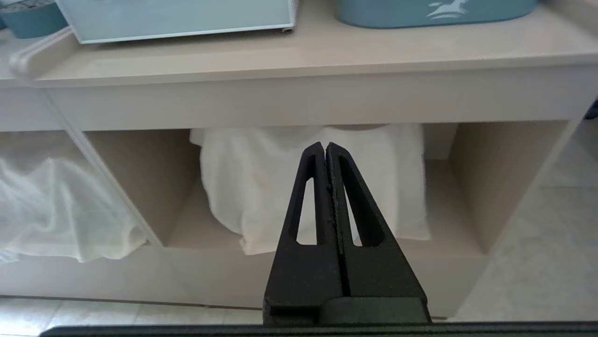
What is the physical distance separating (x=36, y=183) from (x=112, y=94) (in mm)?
541

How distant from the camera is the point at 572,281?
1.034m

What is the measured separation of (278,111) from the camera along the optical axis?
475 millimetres

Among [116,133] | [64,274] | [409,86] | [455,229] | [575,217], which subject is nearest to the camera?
[409,86]

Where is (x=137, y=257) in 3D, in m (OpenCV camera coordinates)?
(-0.461, 0.251, 0.855)

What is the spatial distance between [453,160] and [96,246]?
104.5 centimetres

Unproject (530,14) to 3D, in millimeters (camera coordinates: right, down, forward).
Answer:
(368, -245, 482)

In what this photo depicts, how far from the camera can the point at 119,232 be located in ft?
2.694

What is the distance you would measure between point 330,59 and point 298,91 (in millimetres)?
64

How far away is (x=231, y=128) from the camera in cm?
63.5

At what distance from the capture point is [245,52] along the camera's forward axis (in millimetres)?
467

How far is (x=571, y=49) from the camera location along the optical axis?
0.385 metres

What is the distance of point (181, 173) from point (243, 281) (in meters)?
0.369

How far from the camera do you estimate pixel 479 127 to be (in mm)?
742

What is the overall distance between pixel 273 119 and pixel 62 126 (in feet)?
1.279

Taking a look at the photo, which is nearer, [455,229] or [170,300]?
[455,229]

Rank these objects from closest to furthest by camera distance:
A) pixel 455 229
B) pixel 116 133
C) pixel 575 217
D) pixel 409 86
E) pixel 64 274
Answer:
pixel 409 86 → pixel 116 133 → pixel 455 229 → pixel 64 274 → pixel 575 217

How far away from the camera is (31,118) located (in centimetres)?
53.4

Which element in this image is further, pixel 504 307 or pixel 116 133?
pixel 504 307

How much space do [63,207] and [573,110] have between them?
3.668 ft

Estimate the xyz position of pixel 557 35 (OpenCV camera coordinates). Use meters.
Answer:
(0.358, -0.183, 0.419)

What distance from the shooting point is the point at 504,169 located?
637 millimetres
